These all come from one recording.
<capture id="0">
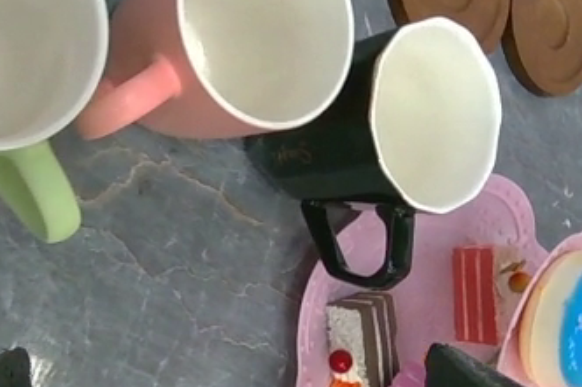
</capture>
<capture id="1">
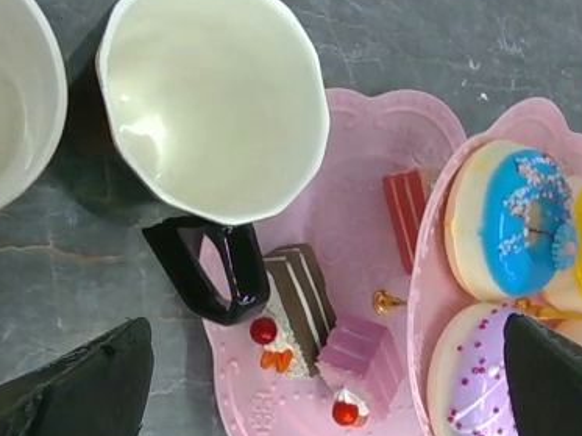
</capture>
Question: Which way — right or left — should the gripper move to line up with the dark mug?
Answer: left

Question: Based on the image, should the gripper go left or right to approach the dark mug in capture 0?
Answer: right

